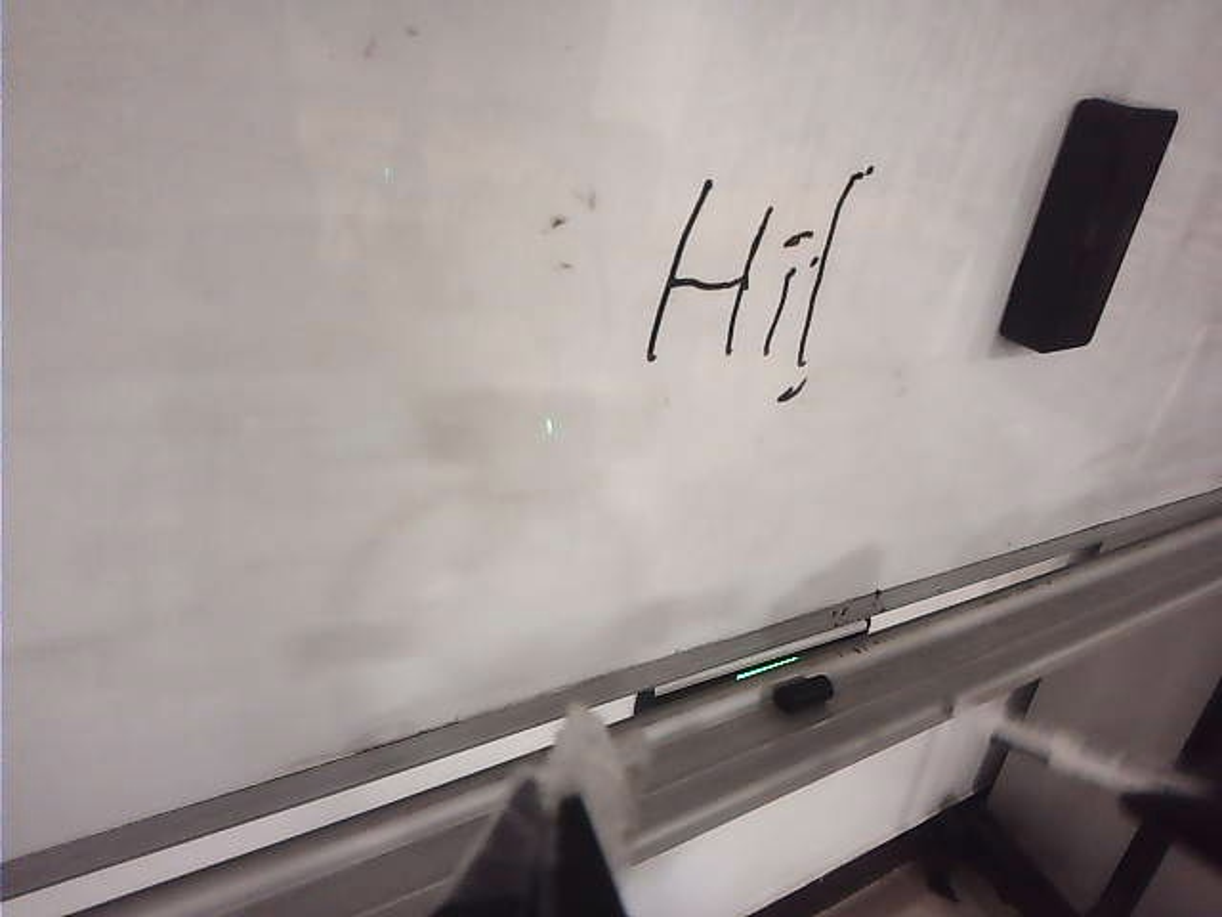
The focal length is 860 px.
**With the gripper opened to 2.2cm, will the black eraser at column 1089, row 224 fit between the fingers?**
no

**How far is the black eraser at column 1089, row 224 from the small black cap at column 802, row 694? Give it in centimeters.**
29.4cm

